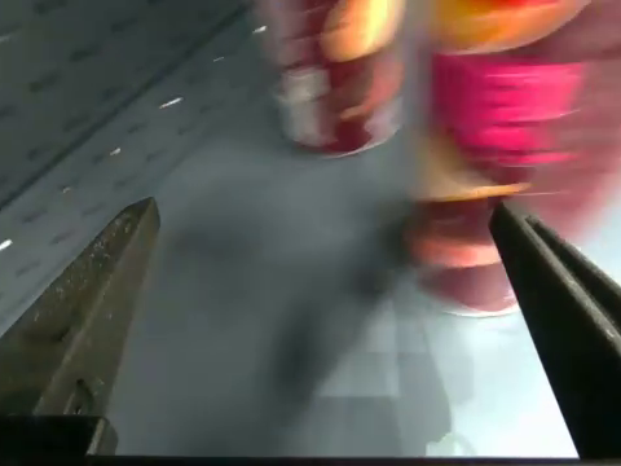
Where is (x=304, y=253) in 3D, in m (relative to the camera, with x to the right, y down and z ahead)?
(-0.003, 0.011, 0.228)

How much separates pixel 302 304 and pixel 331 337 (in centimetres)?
2.3

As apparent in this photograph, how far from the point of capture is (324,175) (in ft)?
0.833

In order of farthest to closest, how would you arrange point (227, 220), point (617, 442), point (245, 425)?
point (227, 220)
point (245, 425)
point (617, 442)

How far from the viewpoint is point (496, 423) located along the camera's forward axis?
182 millimetres

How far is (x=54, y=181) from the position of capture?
21.9 centimetres

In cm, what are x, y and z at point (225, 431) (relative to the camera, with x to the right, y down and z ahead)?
(-3.8, 9.0, 18.7)

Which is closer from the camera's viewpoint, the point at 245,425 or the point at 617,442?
the point at 617,442

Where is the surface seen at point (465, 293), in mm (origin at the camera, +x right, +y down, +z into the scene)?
(67, 26, 187)

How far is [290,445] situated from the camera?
180 millimetres

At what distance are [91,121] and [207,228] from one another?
0.276 ft

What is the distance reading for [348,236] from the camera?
23.0 centimetres

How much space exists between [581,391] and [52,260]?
0.260m

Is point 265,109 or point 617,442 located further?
point 265,109

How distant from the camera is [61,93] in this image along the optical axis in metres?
0.199

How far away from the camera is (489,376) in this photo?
191 mm

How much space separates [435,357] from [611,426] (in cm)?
11.9

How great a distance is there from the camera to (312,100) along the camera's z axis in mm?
220

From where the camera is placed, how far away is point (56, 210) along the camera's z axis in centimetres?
22.7

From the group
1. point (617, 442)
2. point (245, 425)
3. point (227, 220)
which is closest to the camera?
point (617, 442)

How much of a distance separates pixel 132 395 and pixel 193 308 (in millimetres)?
51

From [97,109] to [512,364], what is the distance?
0.240 metres

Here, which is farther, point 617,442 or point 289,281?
point 289,281
